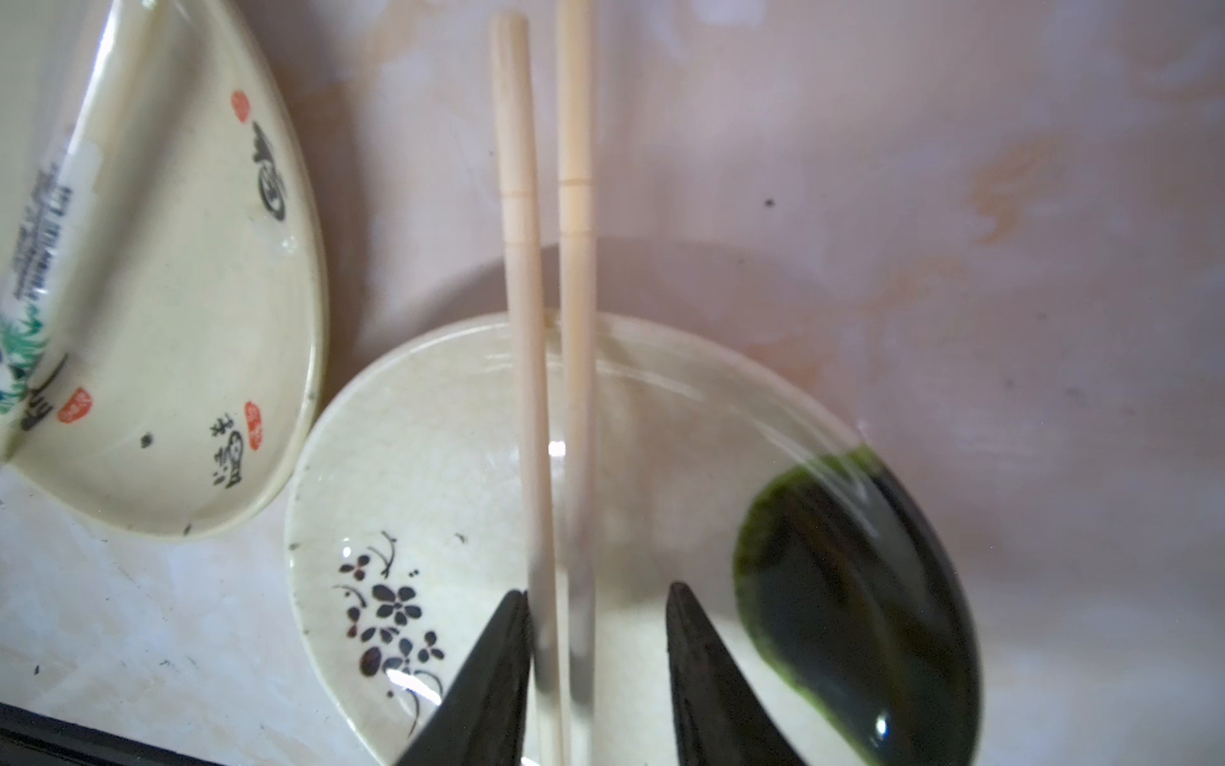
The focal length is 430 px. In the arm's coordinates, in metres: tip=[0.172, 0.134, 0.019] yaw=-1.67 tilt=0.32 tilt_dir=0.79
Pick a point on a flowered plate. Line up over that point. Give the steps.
Flowered plate: at (429, 432)
Going straight down, the gripper lands at: (601, 608)
Offset right in the picture ≈ -0.040 m
Offset up in the picture ≈ 0.036 m
Picture right, in the arm's axes = (cos(yaw), sin(yaw)) = (cos(-1.67), sin(-1.67)) = (-0.099, -0.995)
Picture up, in the arm's axes = (-sin(yaw), cos(yaw)) = (0.995, -0.099)
Move = offset right × picture right + offset up × picture up = -0.040 × (-0.099, -0.995) + 0.036 × (0.995, -0.099) = (0.040, 0.036) m
New position = tip + move = (0.172, 0.134) + (0.040, 0.036) = (0.212, 0.170) m
Distance to move = √(0.040² + 0.036²) = 0.054 m
Lined up before moving (within 0.02 m)? 0.054 ≥ 0.02, so no
